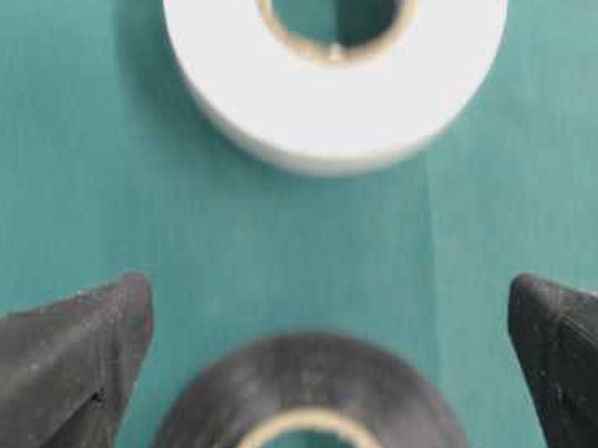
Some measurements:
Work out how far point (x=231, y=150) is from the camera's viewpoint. Roughly 24.0 centimetres.
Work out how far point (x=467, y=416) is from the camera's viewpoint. Roughly 23.3 centimetres.
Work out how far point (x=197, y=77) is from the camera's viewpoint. Roughly 22.4 centimetres.
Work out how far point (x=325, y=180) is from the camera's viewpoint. Roughly 24.1 centimetres.
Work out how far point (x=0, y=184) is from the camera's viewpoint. Roughly 23.5 centimetres.
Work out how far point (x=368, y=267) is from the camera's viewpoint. Roughly 23.7 centimetres.
